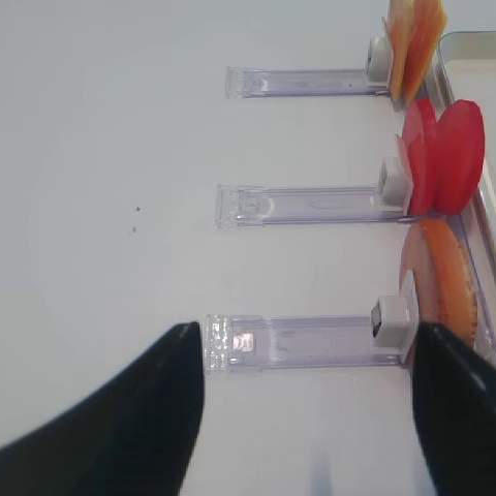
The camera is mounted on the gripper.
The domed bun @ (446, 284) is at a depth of 249 millimetres.
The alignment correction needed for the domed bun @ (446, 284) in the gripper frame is 70 millimetres right and 48 millimetres down.
